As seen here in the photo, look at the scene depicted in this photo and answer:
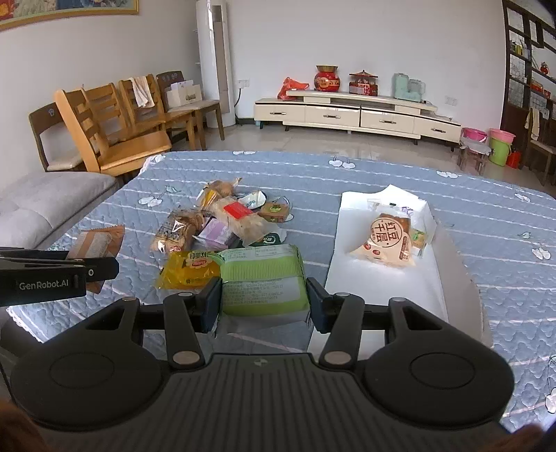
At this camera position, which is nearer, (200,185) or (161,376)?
(161,376)

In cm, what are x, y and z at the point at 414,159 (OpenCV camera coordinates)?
(124.9, -56.7, 197.6)

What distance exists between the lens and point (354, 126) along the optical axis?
241.4cm

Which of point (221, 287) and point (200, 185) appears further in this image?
point (200, 185)

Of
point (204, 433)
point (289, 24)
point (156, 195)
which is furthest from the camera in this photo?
point (289, 24)

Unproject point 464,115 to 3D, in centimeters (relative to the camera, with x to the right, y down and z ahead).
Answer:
(205.7, -116.6, 200.9)

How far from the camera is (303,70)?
245.7cm

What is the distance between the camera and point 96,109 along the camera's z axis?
151.5cm

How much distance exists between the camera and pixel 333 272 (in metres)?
0.336

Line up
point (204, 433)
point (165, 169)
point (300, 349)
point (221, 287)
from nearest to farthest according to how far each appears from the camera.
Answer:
point (204, 433)
point (221, 287)
point (300, 349)
point (165, 169)

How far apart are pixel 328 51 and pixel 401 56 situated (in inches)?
30.51

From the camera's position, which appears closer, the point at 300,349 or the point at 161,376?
the point at 161,376

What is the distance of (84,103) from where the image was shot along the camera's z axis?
1.142m

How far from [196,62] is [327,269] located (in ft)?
10.234

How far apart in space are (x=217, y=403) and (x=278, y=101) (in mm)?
2920

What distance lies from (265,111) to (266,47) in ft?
2.548

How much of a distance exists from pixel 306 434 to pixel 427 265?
1.222 ft

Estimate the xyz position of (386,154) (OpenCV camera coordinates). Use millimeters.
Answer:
(1011, -616, 2070)

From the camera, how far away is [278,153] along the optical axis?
0.716 meters

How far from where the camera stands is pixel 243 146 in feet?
7.818

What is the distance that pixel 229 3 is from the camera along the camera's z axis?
220.3cm

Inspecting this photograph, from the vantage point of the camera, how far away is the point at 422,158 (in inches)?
79.05

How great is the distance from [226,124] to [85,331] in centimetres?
313.5
